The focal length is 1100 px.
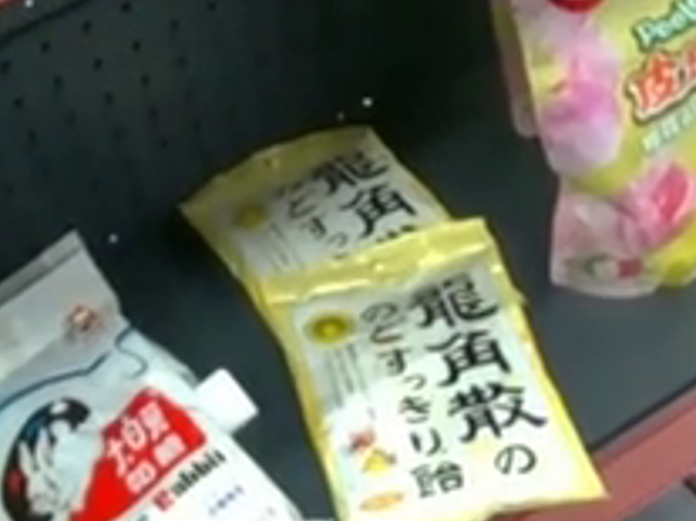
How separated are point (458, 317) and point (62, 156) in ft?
0.80

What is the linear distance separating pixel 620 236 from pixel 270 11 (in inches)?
9.39

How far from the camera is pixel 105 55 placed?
2.040 ft

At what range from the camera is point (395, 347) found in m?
0.60

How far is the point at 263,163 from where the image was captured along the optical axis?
715 mm

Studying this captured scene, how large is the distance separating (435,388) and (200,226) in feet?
0.64

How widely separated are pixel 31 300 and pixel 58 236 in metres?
0.08

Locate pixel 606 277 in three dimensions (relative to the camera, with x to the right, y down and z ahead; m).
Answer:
(0.142, 0.011, 0.640)

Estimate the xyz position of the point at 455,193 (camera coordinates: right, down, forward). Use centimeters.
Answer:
(6.3, -3.9, 70.3)

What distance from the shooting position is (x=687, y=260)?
638mm

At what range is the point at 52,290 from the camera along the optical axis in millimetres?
598

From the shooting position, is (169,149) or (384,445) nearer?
(384,445)

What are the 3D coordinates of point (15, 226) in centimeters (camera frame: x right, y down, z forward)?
(-19.7, -1.9, 64.6)

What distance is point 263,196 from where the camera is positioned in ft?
2.28

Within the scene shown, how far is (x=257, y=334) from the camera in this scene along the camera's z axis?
63.8cm

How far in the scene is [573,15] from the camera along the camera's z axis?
55.2cm

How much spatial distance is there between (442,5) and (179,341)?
0.904 feet

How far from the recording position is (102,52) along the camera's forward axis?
0.62m

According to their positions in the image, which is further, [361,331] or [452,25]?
[452,25]

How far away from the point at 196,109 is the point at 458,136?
0.17 m

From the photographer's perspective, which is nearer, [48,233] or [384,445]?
[384,445]
